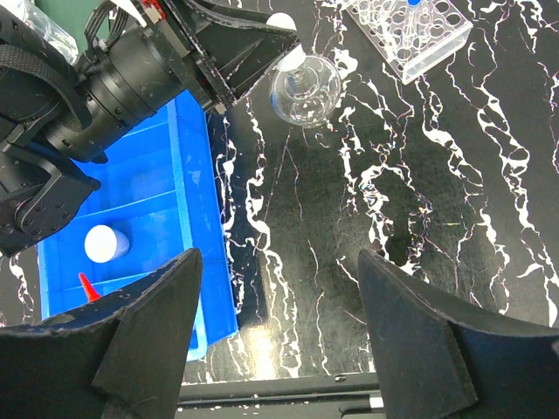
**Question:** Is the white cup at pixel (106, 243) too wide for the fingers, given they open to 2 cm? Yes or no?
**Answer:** yes

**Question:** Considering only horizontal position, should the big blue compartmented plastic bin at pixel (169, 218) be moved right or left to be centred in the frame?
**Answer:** right

